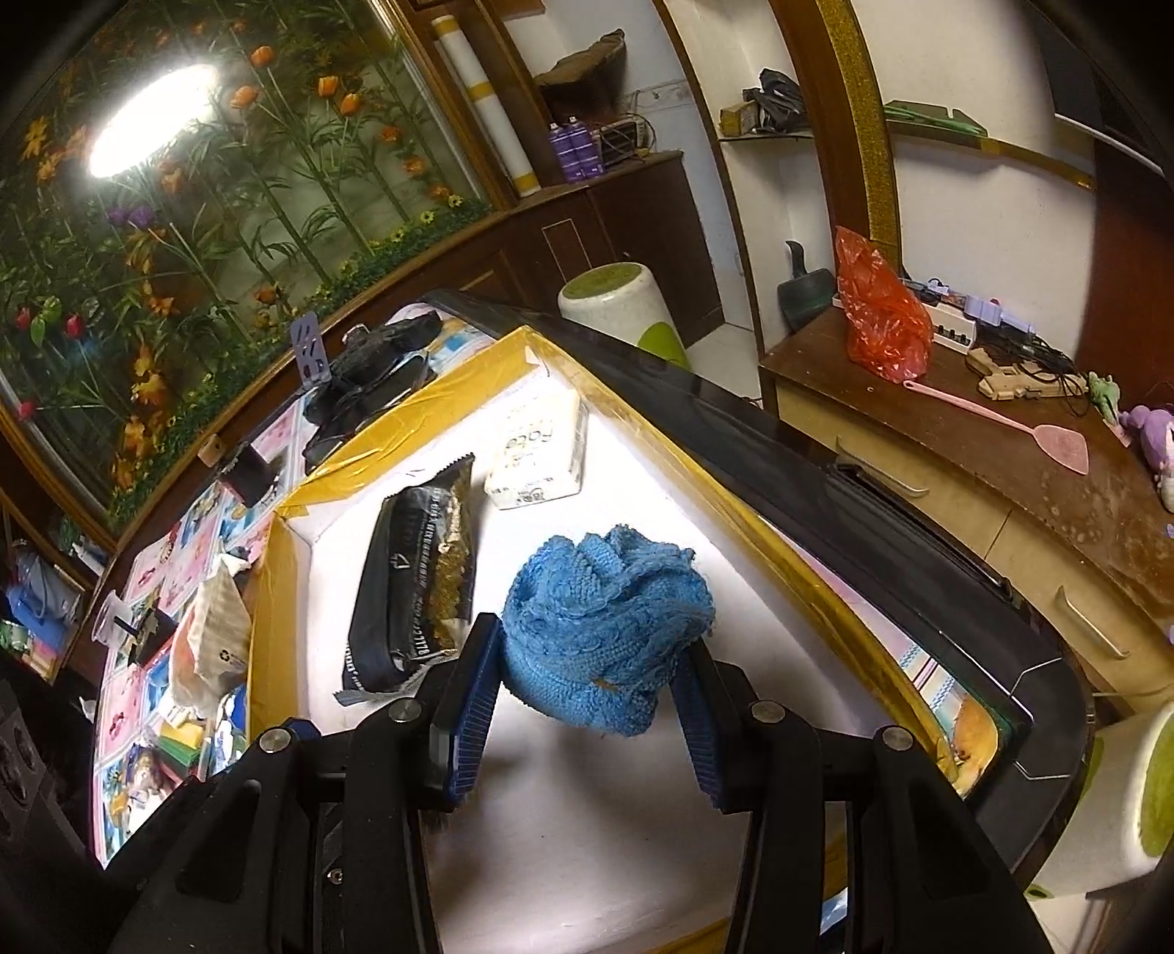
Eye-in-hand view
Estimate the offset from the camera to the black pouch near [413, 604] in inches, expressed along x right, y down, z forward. (-2.8, 1.7, 7.2)
